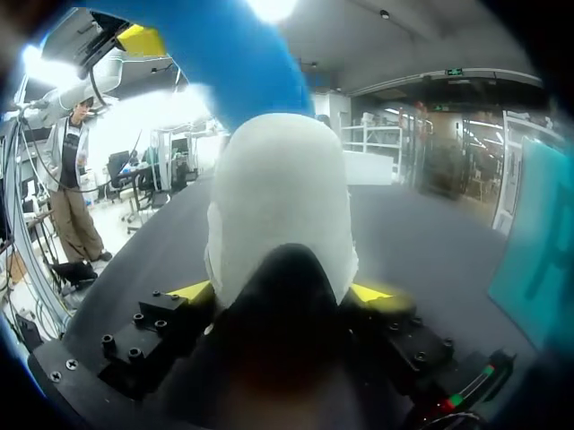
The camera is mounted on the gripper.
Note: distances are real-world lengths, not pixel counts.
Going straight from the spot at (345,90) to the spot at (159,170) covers 488 cm.
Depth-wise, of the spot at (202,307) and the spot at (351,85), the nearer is the spot at (202,307).
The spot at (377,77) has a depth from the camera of 305 cm.
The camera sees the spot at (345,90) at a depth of 411 cm.
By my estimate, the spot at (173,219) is 29 cm from the camera.
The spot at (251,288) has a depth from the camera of 7 cm.
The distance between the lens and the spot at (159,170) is 186 cm.
